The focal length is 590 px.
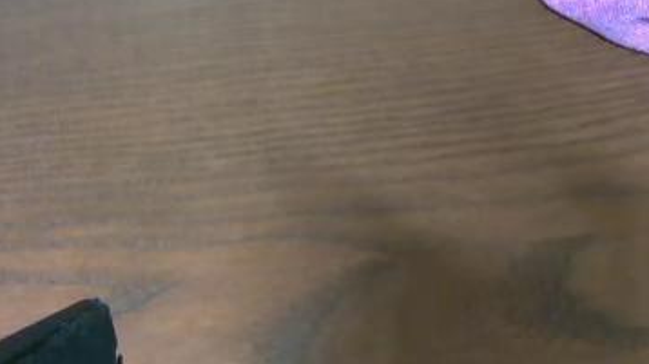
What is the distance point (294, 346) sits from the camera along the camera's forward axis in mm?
211

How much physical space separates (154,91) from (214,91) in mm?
26

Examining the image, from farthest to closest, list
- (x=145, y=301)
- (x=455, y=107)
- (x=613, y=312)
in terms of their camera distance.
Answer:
(x=455, y=107) > (x=145, y=301) > (x=613, y=312)

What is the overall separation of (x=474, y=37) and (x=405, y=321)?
0.443 ft

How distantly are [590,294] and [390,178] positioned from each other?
0.09 m

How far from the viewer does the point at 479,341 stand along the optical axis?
20.5 cm

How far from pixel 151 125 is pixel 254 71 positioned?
0.05 meters

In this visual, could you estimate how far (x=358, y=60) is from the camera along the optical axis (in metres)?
0.26

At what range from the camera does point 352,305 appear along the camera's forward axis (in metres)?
0.21

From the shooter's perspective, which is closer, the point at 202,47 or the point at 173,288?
the point at 173,288

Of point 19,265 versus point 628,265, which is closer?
point 628,265

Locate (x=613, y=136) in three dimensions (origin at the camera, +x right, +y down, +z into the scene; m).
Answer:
(0.122, -0.019, 0.234)

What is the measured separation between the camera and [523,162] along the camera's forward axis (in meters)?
0.23

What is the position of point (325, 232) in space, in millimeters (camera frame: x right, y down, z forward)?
(1, 19, 229)

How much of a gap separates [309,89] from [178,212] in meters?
0.07

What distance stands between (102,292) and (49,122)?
0.08 meters

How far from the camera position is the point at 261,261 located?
226mm

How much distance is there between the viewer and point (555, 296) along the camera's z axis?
20.8 cm

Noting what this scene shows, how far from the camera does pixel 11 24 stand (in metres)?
0.29

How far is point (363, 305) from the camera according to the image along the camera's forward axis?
21.5 cm

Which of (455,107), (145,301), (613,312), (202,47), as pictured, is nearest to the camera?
(613,312)

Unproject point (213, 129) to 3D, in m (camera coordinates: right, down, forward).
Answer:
(-0.046, -0.023, 0.255)

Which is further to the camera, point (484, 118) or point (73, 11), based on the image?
point (73, 11)
